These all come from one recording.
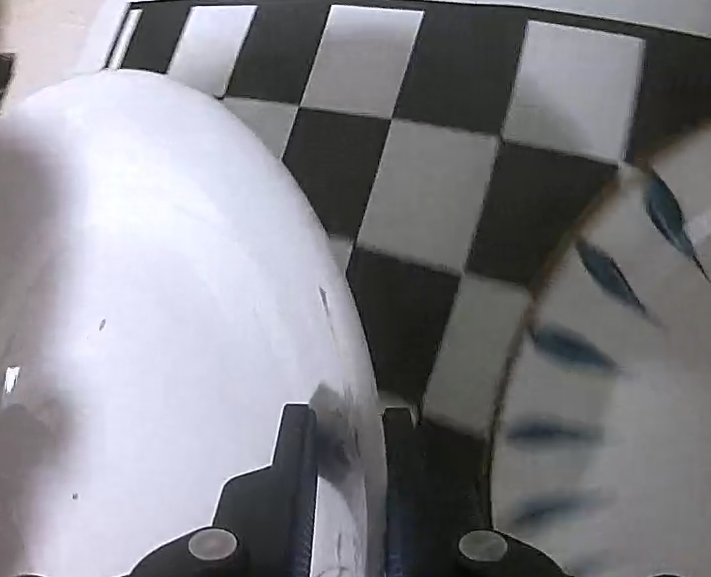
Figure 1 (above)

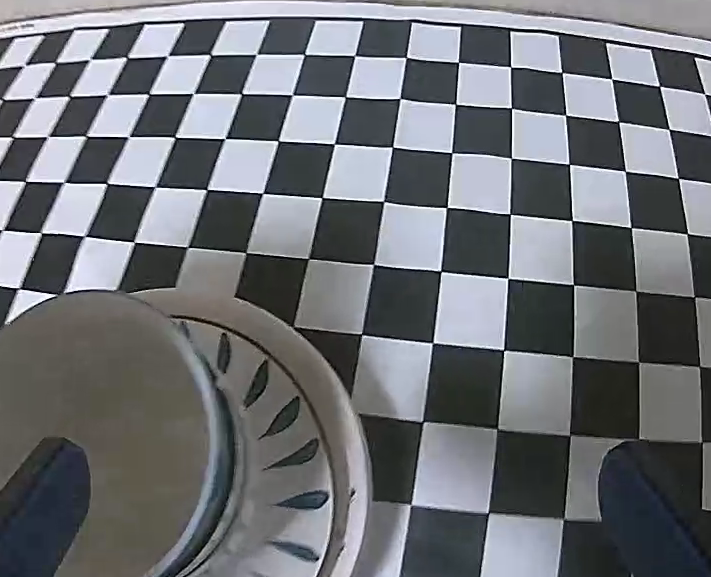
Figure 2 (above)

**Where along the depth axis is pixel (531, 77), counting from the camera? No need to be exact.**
396 mm, roughly.

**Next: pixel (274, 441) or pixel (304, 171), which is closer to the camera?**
That would be pixel (274, 441).

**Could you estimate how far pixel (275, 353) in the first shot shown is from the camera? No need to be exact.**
I'd say 141 mm.

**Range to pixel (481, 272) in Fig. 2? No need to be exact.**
It's 331 mm away.

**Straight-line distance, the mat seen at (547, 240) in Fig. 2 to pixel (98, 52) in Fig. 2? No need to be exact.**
It comes to 384 mm.

